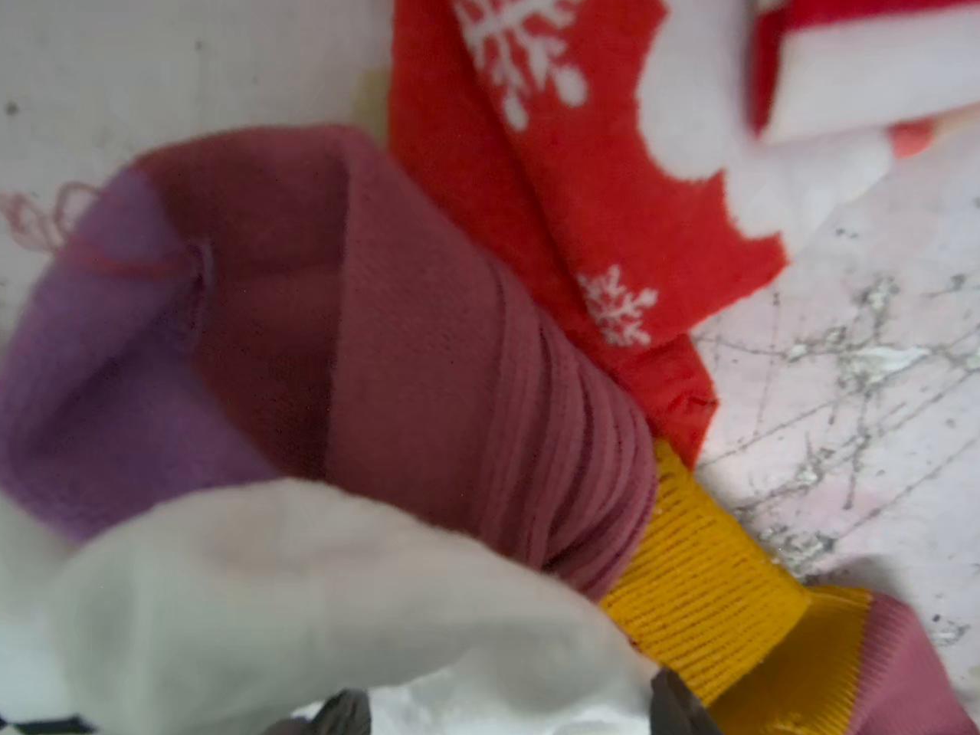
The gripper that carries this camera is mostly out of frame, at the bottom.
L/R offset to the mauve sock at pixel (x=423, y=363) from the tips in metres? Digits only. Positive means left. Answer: +0.013
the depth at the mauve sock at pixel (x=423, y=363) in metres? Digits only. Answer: 0.076
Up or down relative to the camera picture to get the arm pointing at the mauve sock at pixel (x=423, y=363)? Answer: up
